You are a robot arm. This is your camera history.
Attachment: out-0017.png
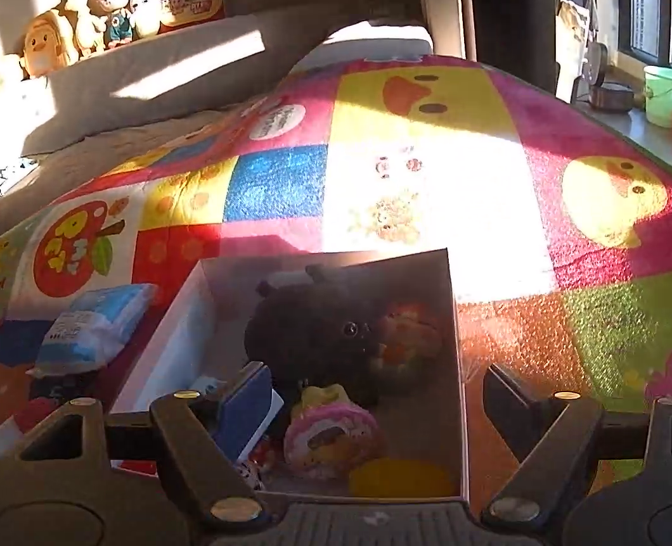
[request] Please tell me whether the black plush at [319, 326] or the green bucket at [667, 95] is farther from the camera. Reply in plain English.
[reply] Comparing the black plush at [319, 326] with the green bucket at [667, 95], the object at greater depth is the green bucket.
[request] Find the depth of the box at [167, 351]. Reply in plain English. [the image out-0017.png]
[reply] In camera coordinates, the box at [167, 351] has a depth of 304mm.
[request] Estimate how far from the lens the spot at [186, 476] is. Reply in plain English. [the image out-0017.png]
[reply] The camera is separated from the spot at [186, 476] by 66mm.
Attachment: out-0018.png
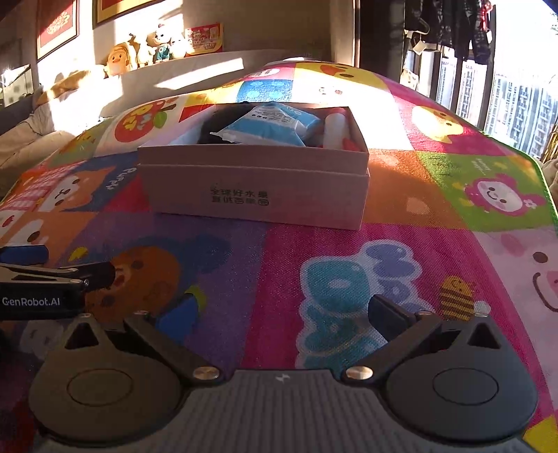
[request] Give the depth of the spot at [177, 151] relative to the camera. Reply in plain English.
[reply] The estimated depth of the spot at [177, 151] from the camera is 193mm.
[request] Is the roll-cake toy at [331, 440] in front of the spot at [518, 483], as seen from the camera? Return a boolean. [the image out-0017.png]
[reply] False
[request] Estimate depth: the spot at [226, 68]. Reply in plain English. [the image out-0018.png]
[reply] In camera coordinates, the spot at [226, 68] has a depth of 1197mm.
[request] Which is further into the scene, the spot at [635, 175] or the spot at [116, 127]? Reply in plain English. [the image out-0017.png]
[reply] Of the spot at [635, 175] and the spot at [116, 127], the one with the larger depth is the spot at [116, 127].
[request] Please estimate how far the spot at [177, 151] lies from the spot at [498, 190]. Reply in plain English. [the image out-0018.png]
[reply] Measured in 3D, the distance from the spot at [177, 151] to the spot at [498, 190] is 387mm.
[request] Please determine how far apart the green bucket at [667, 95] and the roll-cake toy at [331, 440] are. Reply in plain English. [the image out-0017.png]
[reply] The distance of the green bucket at [667, 95] from the roll-cake toy at [331, 440] is about 2723mm.
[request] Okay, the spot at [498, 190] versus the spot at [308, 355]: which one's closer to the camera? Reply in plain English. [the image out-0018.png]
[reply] Of the spot at [498, 190] and the spot at [308, 355], the shallower in depth is the spot at [308, 355].
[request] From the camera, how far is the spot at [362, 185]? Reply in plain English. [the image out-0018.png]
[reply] From the lens, the spot at [362, 185] is about 187mm away.
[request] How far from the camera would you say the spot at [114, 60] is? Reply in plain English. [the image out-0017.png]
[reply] The picture puts the spot at [114, 60] at a depth of 1353mm.
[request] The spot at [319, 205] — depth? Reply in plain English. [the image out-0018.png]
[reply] The depth of the spot at [319, 205] is 203mm.
